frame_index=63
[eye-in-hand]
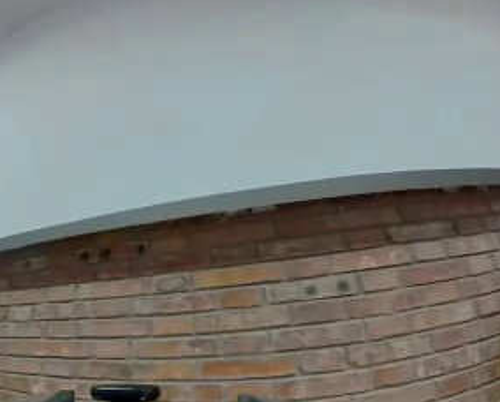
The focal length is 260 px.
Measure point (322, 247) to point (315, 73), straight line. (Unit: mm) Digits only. 508
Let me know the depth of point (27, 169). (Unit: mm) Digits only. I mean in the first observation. 683
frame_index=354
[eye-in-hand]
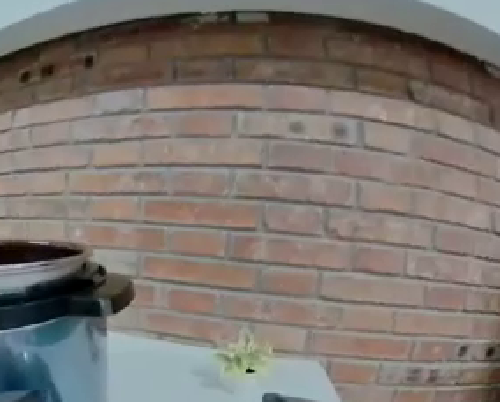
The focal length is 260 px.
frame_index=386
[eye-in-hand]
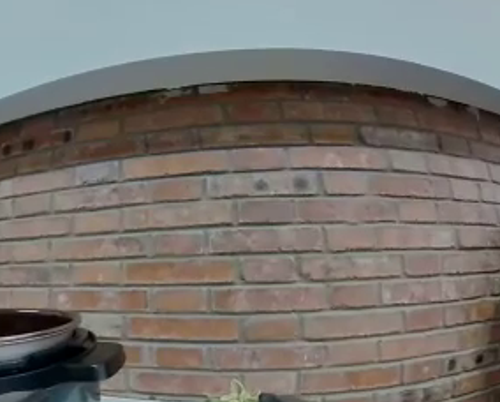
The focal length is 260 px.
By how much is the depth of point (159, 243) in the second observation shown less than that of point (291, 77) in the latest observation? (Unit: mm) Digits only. 105
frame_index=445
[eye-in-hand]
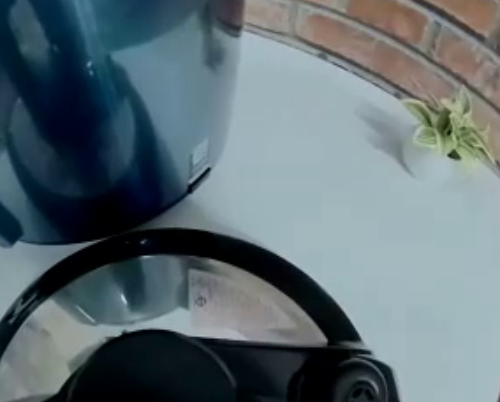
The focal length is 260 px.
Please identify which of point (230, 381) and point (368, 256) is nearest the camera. point (230, 381)
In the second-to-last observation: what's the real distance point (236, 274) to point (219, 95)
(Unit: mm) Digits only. 400
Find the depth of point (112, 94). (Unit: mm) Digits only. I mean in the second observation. 528
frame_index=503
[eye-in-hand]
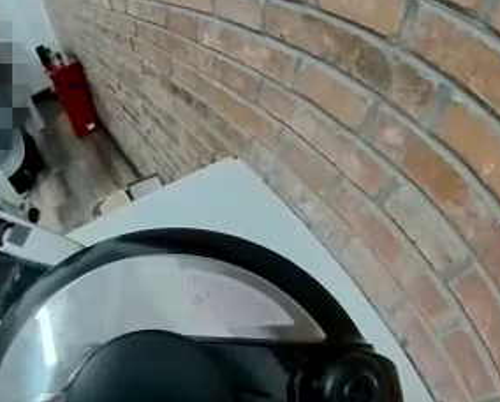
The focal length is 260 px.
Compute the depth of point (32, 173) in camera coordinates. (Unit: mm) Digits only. 1483
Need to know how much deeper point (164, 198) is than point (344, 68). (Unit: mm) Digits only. 162
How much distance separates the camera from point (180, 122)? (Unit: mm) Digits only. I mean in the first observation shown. 738
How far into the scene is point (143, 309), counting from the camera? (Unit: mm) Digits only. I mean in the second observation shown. 483
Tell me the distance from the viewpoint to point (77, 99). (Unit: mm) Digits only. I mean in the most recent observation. 1514
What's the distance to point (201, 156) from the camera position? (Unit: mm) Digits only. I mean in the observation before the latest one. 172
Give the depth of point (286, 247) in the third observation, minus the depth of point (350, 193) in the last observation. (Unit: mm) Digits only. 163
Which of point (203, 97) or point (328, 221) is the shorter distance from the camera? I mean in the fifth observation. point (328, 221)
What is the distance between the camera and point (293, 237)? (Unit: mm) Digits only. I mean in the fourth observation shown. 212
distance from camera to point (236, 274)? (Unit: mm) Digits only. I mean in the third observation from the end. 519
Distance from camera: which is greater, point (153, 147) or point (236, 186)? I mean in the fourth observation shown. point (236, 186)
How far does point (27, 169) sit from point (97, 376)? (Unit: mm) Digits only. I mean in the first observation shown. 699
